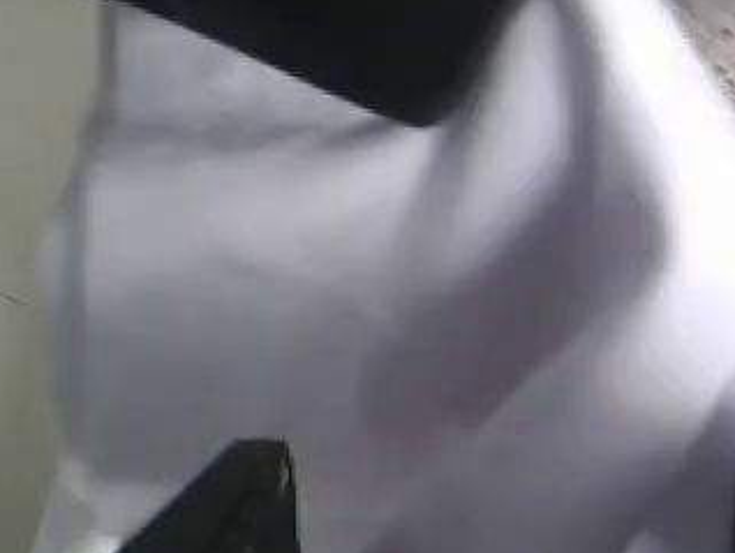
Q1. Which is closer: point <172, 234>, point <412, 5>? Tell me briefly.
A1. Should be point <412, 5>.

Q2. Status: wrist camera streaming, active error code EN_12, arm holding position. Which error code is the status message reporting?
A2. The status message reports error code EN_12.

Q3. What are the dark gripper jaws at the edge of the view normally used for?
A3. They are used for grasping and holding objects.

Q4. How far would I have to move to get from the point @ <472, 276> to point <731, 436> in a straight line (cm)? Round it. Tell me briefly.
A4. Just about 4 cm.

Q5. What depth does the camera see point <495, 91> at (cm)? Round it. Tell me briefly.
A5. Roughly 14 cm.

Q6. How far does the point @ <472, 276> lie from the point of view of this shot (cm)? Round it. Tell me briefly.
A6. Somewhere near 14 cm.

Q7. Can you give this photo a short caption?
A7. Blurry close-up of draped fabric near a gripper

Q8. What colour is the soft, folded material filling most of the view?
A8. Whitish grey with a lilac tint

